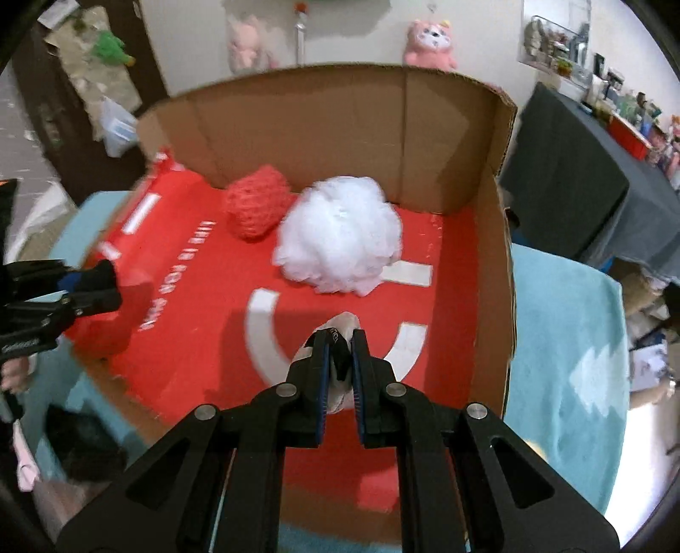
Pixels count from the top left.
Seen from the camera, which is farther off, the spot at pixel (266, 297) or the spot at pixel (222, 181)? Tell me briefly.
That's the spot at pixel (222, 181).
Less than 400 mm from the camera: is that where the spot at pixel (172, 278) is?
Yes.
At what distance from the camera does the spot at pixel (330, 493) appear? (in millimeters) Tell me briefly.
Maybe 121 mm.
Distance of the spot at pixel (145, 423) from the lens? (in millimeters) Tell me briefly.
123 mm from the camera.
I want to know how far the spot at pixel (191, 204) is from the camera. (in millimeters) Tell me briefly.
Roughly 277 mm.
